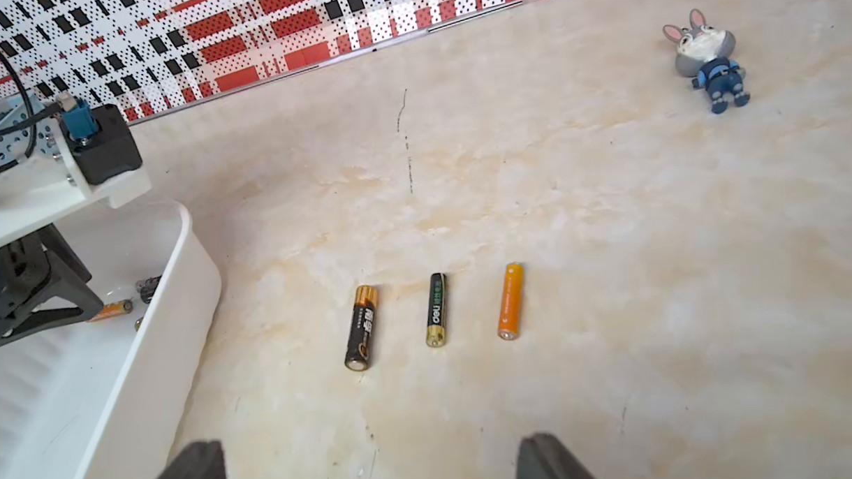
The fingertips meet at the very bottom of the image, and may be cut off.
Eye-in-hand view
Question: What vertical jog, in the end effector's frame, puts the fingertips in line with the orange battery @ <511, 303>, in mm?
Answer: down 73 mm

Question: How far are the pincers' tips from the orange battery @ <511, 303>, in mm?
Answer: 186 mm

